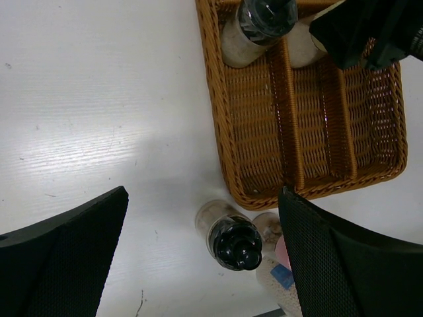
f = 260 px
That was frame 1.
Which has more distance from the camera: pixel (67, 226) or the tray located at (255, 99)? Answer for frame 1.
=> the tray located at (255, 99)
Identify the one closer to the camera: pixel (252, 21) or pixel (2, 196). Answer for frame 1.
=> pixel (252, 21)
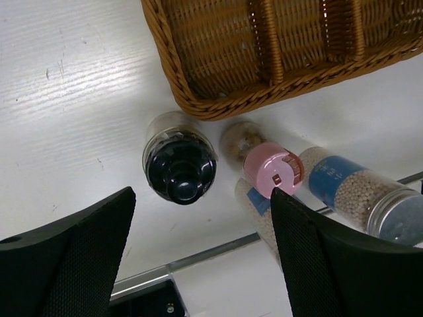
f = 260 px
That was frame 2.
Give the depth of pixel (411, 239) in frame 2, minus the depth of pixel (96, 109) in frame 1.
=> -0.117 m
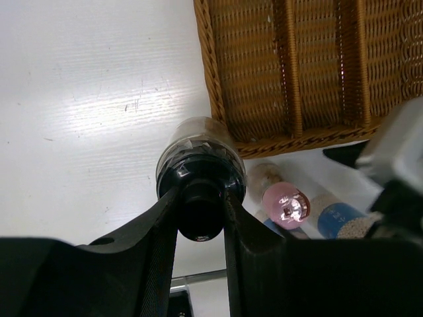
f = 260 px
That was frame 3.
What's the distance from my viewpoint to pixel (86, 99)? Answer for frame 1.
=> 0.342 m
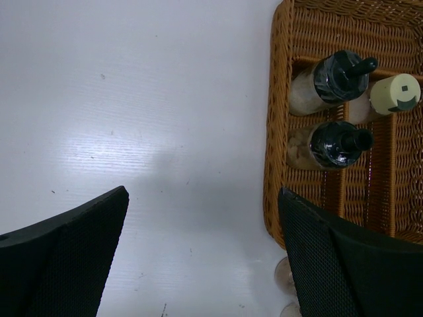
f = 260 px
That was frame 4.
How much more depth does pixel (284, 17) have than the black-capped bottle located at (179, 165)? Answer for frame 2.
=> 0.093 m
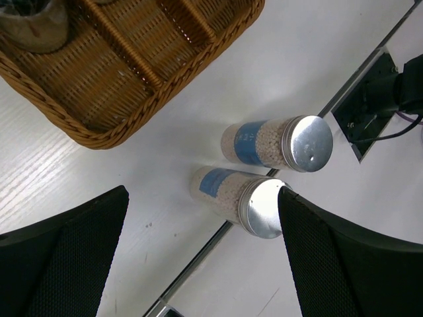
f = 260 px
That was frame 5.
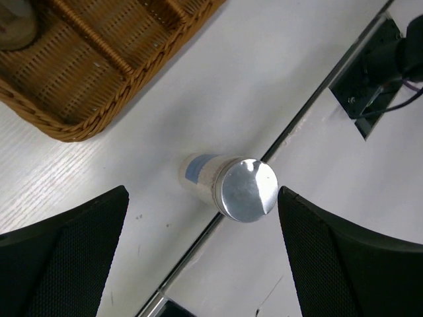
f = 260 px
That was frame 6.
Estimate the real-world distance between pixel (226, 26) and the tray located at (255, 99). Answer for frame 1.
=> 0.112 m
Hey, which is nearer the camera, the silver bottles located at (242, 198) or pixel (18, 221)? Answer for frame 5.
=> the silver bottles located at (242, 198)
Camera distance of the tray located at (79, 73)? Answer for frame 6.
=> 0.300 m
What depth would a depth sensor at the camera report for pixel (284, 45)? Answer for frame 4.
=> 0.356 m
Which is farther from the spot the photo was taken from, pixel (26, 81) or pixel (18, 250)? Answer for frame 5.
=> pixel (26, 81)
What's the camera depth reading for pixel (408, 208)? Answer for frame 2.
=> 0.217 m
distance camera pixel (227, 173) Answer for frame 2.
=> 0.337 m
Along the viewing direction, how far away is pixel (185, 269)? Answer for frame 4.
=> 0.387 m
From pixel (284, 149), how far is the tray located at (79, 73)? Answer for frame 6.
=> 0.304 m
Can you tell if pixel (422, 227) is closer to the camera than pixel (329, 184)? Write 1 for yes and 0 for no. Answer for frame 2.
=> 1
